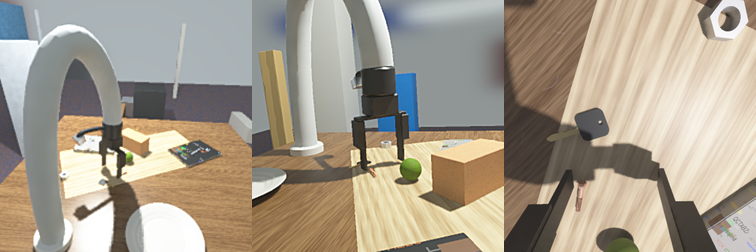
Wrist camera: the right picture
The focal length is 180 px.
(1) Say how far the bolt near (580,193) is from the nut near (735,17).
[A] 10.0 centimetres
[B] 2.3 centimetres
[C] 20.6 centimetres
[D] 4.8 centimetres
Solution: [C] 20.6 centimetres
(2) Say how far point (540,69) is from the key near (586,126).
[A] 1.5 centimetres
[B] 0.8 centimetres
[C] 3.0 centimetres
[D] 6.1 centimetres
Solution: [D] 6.1 centimetres
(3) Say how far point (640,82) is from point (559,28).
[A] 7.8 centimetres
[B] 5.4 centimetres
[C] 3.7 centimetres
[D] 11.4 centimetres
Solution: [A] 7.8 centimetres
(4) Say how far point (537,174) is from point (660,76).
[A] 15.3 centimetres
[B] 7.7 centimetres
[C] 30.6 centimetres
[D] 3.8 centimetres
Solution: [A] 15.3 centimetres
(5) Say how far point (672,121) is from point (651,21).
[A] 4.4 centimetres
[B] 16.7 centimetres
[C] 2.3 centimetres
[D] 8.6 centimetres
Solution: [D] 8.6 centimetres
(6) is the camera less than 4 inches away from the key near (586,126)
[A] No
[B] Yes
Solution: [A] No
